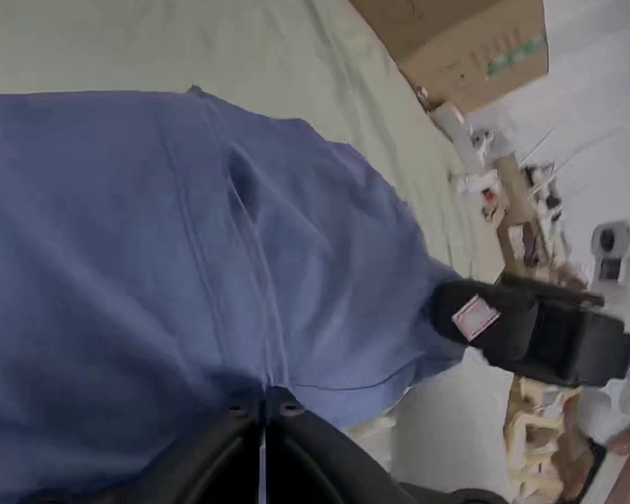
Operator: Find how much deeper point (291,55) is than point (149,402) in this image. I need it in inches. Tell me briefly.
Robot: How much farther point (291,55) is than point (149,402) from the camera: 6.7 inches.
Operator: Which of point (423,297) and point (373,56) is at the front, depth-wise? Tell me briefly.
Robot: Between point (373,56) and point (423,297), the nearer to the camera turns out to be point (423,297).
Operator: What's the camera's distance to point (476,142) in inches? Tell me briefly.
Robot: Along the camera's viewing axis, point (476,142) is 35.3 inches out.
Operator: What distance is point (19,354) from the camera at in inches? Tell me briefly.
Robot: Relative to the camera, point (19,354) sits at a depth of 2.4 inches.
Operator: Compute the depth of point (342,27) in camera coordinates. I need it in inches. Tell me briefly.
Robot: From the viewpoint of this photo, point (342,27) is 17.5 inches away.
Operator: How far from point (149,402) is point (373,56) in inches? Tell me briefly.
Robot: distance from point (373,56) to point (149,402) is roughly 24.9 inches
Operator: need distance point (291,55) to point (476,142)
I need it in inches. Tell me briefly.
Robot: Going straight from point (291,55) to point (476,142) covers 34.0 inches.
